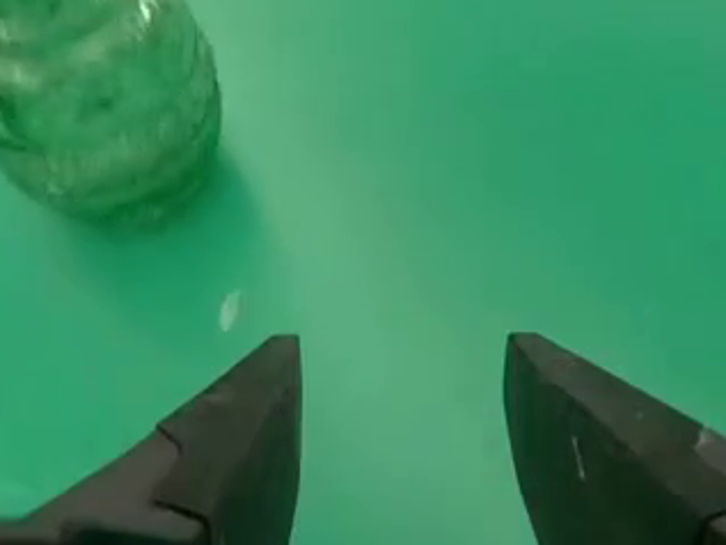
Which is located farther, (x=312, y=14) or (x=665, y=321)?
(x=312, y=14)

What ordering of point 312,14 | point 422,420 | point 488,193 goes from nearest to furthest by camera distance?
point 422,420 < point 488,193 < point 312,14

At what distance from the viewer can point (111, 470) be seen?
0.214 ft

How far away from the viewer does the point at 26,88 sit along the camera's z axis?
183 mm

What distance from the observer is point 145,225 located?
24.3 cm

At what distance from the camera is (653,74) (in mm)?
263

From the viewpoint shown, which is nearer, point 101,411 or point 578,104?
point 101,411

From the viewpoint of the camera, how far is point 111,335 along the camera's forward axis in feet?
0.75

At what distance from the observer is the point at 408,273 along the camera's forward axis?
232 millimetres

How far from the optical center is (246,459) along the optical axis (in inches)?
2.65

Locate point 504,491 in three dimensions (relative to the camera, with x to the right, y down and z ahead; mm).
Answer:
(37, 57, 200)

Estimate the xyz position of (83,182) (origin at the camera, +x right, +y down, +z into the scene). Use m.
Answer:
(-0.079, -0.026, 0.206)

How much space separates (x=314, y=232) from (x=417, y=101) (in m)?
0.06

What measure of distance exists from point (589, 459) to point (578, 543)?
1.1cm

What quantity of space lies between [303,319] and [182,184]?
2.21 inches

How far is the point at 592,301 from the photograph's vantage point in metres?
0.22

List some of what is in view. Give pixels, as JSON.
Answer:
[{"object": "green glass vase", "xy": [74, 42]}]

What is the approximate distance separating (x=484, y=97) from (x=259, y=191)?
0.09 metres
